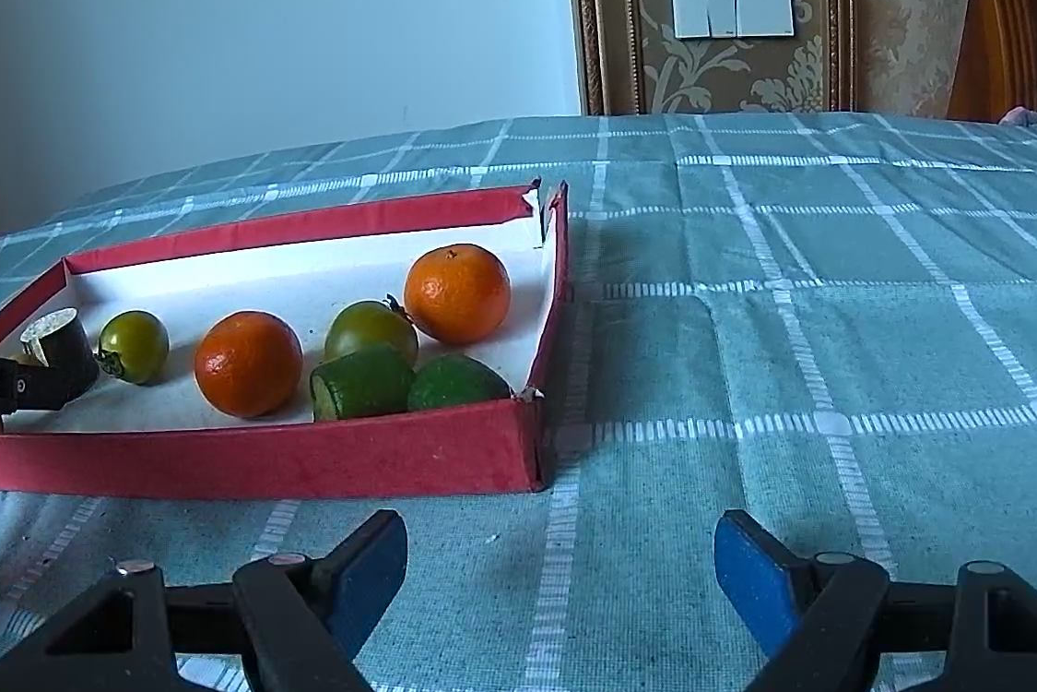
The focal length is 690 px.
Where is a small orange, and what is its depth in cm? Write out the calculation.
Location: (458, 291)
Edges: (404, 294), (510, 294)
Size in the image = 510 − 404 = 106 px
Real size ≈ 4.3 cm
Distance from the camera = focal length × real size ÷ size in the image = 690 × 4.3 ÷ 106 = 28.0 cm
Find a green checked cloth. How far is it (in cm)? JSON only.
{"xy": [883, 337], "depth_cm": 26.6}
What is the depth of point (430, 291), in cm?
27.2
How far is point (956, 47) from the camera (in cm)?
94.2
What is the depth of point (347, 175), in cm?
54.6
